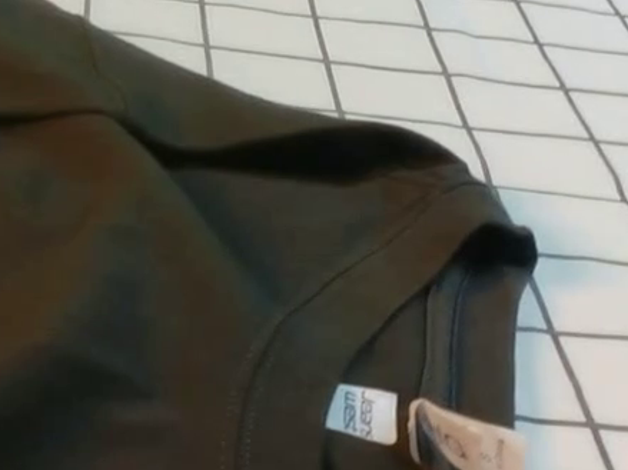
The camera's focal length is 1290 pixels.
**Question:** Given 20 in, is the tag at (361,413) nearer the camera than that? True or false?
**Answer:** True

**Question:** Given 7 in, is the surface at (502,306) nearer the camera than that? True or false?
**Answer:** False

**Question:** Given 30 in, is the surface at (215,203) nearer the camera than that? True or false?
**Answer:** True

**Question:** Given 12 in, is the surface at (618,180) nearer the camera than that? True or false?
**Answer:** False

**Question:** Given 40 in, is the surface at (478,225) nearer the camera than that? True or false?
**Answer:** True

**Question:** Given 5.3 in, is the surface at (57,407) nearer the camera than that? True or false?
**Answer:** False

